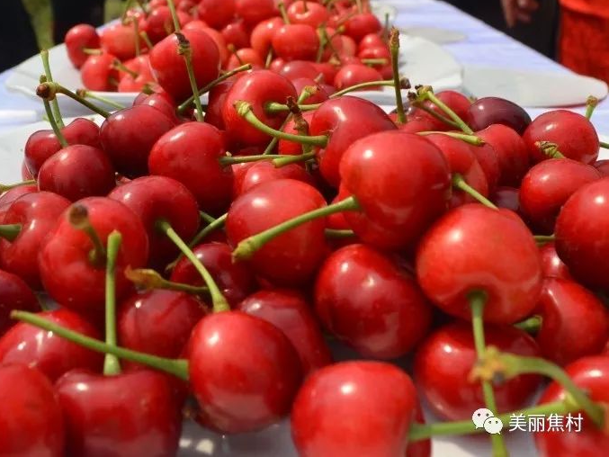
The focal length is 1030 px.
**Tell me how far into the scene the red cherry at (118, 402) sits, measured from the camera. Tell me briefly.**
Roughly 19.0 centimetres.

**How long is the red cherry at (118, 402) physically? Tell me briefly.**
2.3 centimetres.

